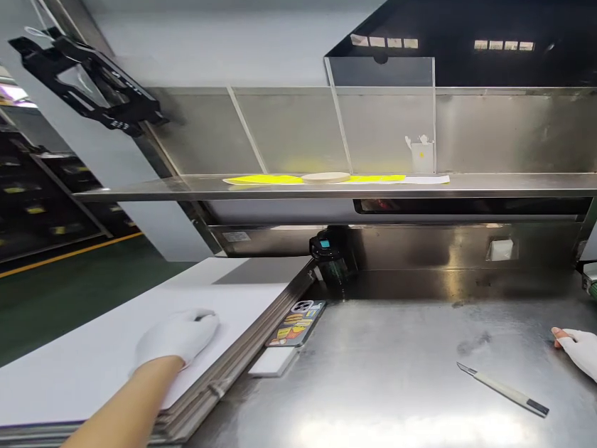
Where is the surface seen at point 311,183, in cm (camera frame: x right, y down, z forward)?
(2.3, -11.6, 58.1)

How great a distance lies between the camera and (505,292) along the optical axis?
1.650 ft

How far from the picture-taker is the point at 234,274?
12.385ft

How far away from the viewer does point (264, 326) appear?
62.0 cm

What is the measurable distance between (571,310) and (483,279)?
261 mm

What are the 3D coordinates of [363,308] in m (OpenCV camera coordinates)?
(0.143, 0.298, 0.628)

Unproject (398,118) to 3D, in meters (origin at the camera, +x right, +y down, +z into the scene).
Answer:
(0.198, -0.320, 0.516)

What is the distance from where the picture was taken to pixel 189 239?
1.048 metres

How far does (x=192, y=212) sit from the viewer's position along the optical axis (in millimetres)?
963

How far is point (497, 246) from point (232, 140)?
0.785 metres

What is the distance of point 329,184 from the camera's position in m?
0.563

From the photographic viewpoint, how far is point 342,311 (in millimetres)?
648

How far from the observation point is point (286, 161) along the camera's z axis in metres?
0.717

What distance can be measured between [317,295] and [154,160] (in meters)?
0.622

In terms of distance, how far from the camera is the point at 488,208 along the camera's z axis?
1040mm
